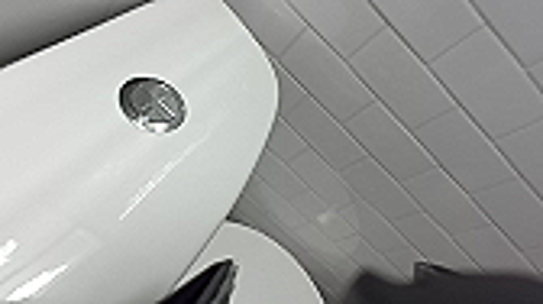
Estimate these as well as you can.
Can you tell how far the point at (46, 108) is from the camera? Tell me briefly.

About 205 millimetres from the camera.

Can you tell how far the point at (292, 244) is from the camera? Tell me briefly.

About 767 millimetres from the camera.

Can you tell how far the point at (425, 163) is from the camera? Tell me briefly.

About 485 millimetres from the camera.

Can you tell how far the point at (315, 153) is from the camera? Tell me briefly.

About 565 millimetres from the camera.

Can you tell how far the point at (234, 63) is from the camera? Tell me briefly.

About 345 millimetres from the camera.

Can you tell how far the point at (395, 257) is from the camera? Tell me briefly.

About 649 millimetres from the camera.

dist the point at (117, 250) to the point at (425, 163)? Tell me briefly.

Around 470 millimetres, point to point.

